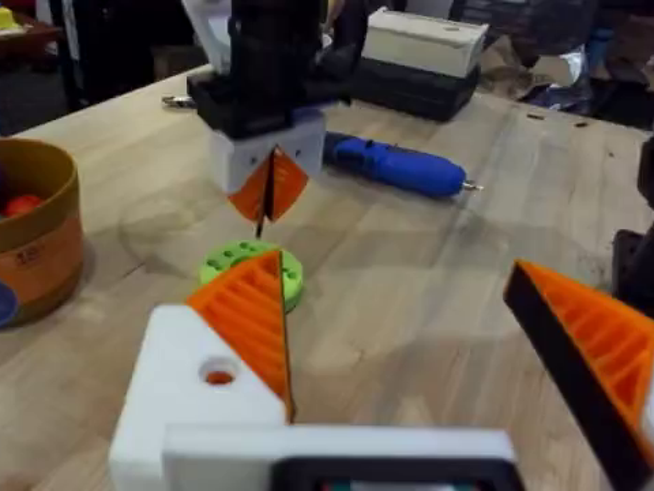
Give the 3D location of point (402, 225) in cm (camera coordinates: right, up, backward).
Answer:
(8.0, 2.1, -54.0)

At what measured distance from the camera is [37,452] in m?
0.284

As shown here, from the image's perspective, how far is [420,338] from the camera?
15.97 inches

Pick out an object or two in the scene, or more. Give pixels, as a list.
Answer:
- holder (226, 261)

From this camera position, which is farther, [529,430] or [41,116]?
[41,116]

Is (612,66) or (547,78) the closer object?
(547,78)

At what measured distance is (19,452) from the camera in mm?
283

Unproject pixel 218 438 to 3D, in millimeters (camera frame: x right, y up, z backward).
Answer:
(-23, -41, -104)

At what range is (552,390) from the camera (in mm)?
380

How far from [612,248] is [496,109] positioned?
404 millimetres

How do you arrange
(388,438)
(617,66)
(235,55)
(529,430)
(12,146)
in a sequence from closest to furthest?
(388,438) → (235,55) → (529,430) → (12,146) → (617,66)

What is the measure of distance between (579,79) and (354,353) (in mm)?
994

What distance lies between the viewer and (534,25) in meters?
1.261

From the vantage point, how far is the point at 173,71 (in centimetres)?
252.3

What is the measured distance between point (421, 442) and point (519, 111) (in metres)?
0.883

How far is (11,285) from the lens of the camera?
33.2 cm

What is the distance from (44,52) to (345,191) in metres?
3.783

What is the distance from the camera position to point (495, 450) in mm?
106
